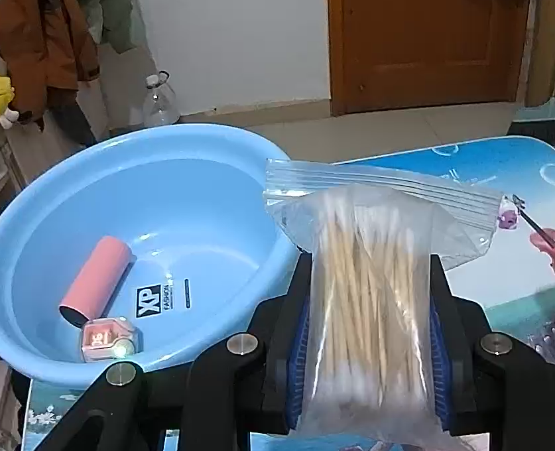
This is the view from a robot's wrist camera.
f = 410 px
Is it the case that the spot at pixel (456,242) lies farther from the camera than the spot at pixel (332,20)?
A. No
B. Yes
Answer: A.
How far is the spot at pixel (258,103) from where the picture was taken?
A. 338.4 cm
B. 42.0 cm
C. 84.2 cm
D. 168.8 cm
Answer: D.
How far is the spot at pixel (132,373) away from the spot at pixel (295,53)?
A. 163.5 cm
B. 404.6 cm
C. 257.2 cm
Answer: A.
please estimate depth for the spot at pixel (132,373)
A. 4.3 cm
B. 2.4 cm
C. 13.5 cm
D. 7.6 cm
Answer: D.
camera to the spot at pixel (295,53) distance pls
A. 353.0 cm
B. 534.1 cm
C. 154.2 cm
D. 233.4 cm
Answer: C.
how far between the spot at pixel (51,227) and the spot at pixel (332,20)
A. 247.9 cm
B. 142.8 cm
C. 82.2 cm
Answer: B.
Determine the distance from the spot at pixel (359,186) to the spot at pixel (456,242).
A. 3.8 cm
B. 2.3 cm
C. 1.3 cm
D. 6.5 cm
Answer: A.
What distance separates the spot at pixel (359,186) from the camera?
A. 6.4 cm
B. 3.0 cm
C. 13.7 cm
D. 1.4 cm
Answer: C.
